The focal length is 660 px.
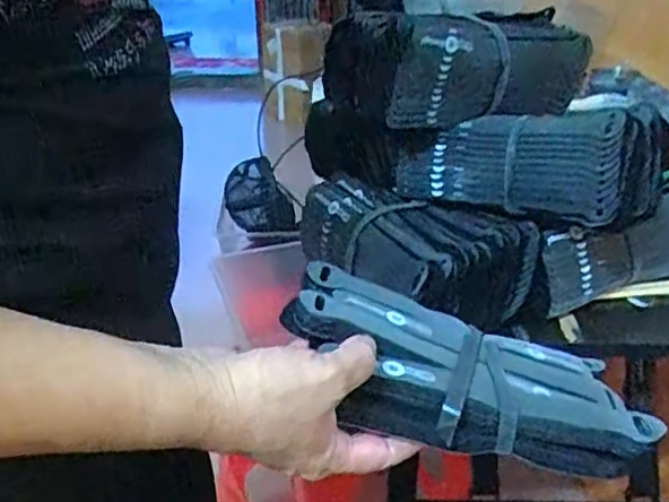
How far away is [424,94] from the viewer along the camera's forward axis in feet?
1.806

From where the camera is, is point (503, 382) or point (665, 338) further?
point (665, 338)

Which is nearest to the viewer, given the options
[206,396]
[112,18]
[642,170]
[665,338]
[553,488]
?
[206,396]

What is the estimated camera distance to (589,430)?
0.375 metres

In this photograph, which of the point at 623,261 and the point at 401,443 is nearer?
the point at 401,443

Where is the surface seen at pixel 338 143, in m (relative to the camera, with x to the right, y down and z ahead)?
(0.004, -0.113, 0.690)

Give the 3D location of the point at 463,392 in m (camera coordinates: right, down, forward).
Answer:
(0.073, 0.081, 0.375)

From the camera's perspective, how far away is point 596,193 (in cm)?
51.1

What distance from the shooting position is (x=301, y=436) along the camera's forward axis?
0.325 meters

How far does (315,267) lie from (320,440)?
0.415ft

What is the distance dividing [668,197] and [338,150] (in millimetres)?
322

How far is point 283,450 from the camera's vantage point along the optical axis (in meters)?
0.327

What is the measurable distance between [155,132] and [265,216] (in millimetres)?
1008

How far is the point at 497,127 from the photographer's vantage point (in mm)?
562

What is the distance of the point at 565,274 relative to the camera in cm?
57.1

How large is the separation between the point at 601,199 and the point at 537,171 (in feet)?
0.197

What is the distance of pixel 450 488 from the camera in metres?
0.685

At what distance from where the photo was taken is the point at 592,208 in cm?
51.0

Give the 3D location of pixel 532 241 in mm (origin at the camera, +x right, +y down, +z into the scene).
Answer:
(165, -8, 551)

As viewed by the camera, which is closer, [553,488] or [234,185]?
[553,488]

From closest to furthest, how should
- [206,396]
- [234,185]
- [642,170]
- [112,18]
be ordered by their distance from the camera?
[206,396], [112,18], [642,170], [234,185]

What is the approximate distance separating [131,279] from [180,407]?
240 millimetres

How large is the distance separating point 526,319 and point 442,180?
0.143 meters
